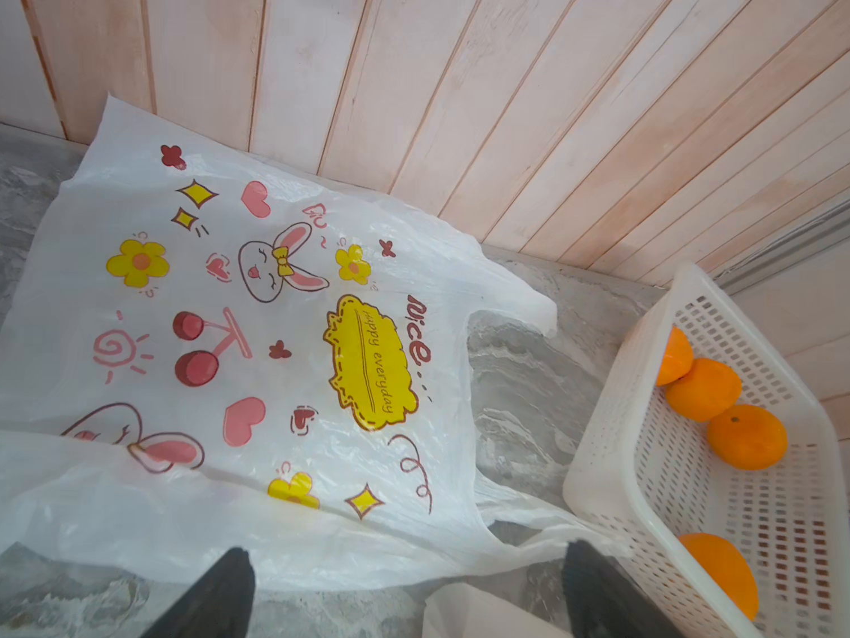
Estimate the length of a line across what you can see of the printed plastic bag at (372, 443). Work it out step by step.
True size ≈ 39.8 cm
Edges: (8, 314), (571, 514)
Size in pixels = √((571 − 8)² + (514 − 314)²) = 597 px
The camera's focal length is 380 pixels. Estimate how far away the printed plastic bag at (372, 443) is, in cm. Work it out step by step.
Depth = focal length × true size ÷ size in pixels = 380 × 39.8 ÷ 597 = 25.3 cm
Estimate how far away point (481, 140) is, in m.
0.37
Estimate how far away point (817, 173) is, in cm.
46.9
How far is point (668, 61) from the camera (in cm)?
33.2
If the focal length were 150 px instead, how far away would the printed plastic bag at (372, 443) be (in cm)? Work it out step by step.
Depth = focal length × true size ÷ size in pixels = 150 × 39.8 ÷ 597 = 10.0 cm
